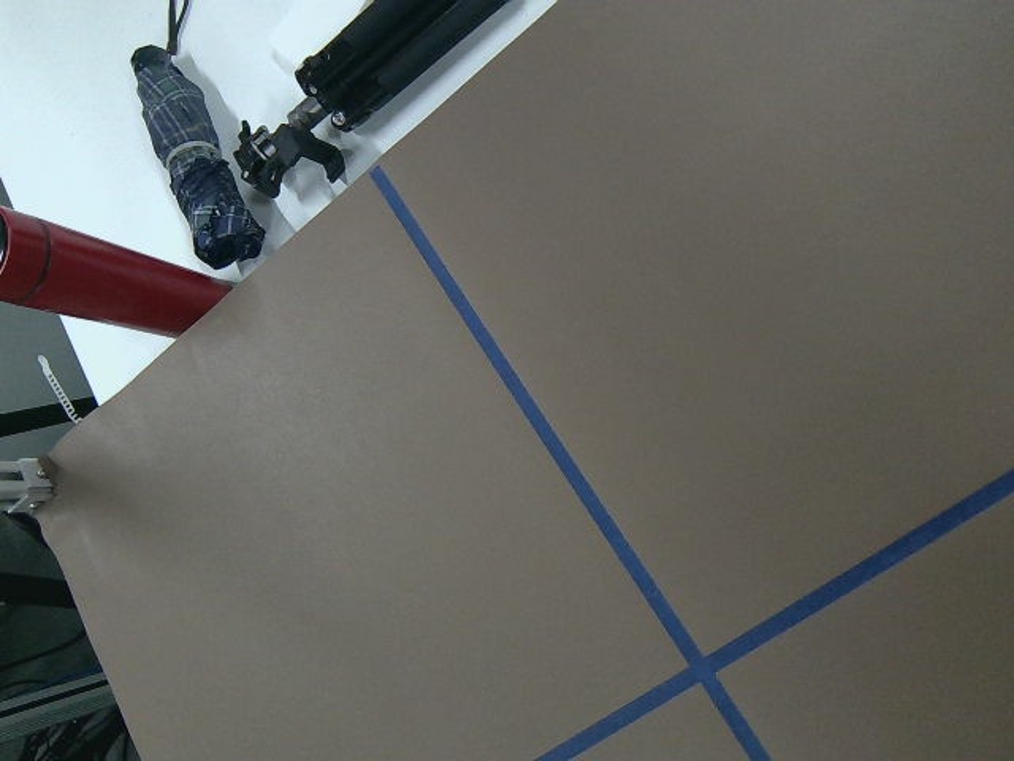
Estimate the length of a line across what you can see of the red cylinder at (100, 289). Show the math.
Real span ≈ 6.0 cm
Endpoints: (90, 320), (115, 246)
Apparent span = √((115 - 90)² + (320 - 246)²) = 78 px
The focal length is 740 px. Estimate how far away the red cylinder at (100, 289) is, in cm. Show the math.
Depth = focal length · real span / apparent span = 740 · 6.0 / 78 = 56.9 cm
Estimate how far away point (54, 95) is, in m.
0.819
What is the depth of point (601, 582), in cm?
45.2
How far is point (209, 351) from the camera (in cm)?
57.6
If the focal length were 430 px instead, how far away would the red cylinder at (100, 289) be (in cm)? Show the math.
Depth = focal length · real span / apparent span = 430 · 6.0 / 78 = 33.1 cm
